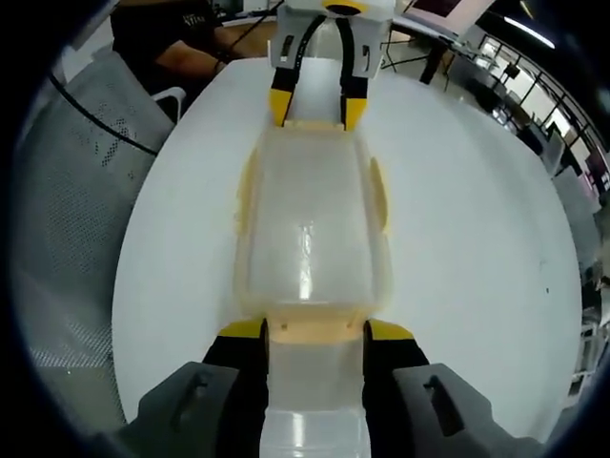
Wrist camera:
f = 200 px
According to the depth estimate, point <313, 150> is 18.6 cm from the camera.
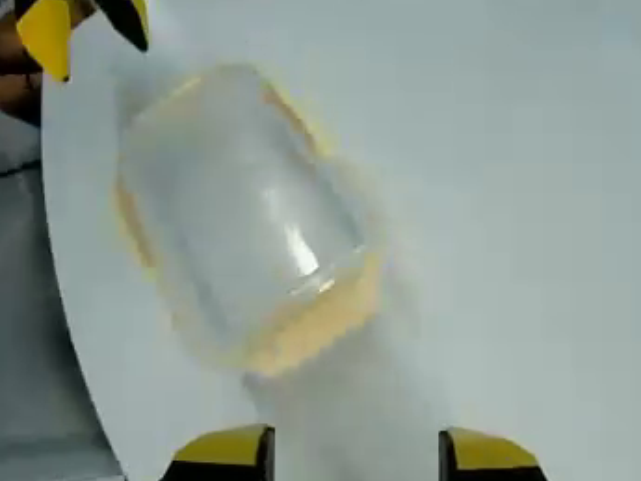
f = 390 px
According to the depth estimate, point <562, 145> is 24.6 cm from the camera.
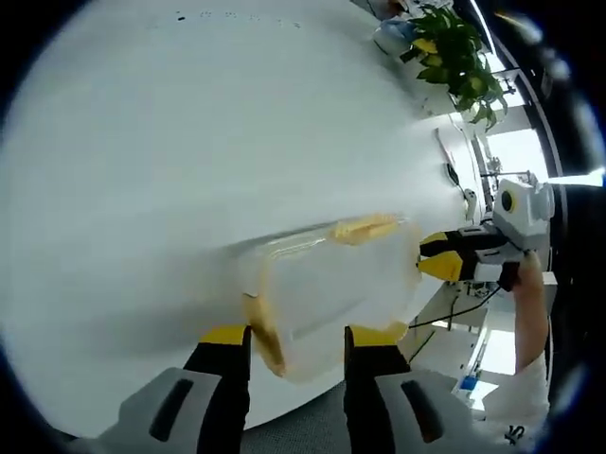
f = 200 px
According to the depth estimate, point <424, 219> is 34.9 cm from the camera.
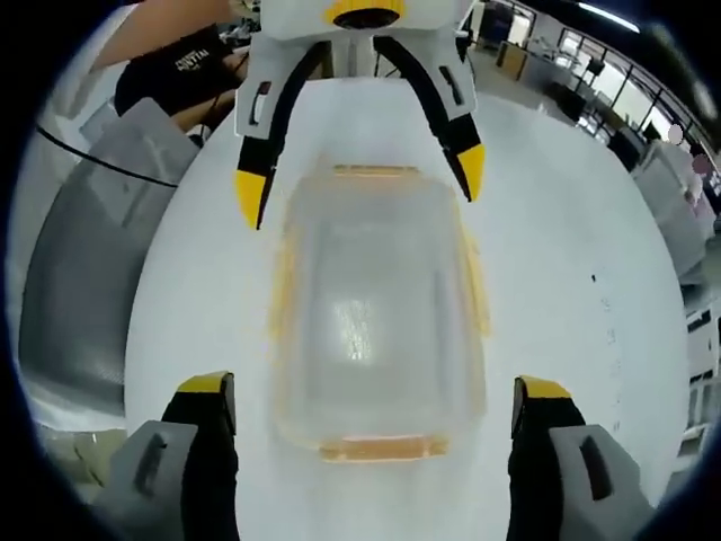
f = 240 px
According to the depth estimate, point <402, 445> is 14.9 cm from the camera.
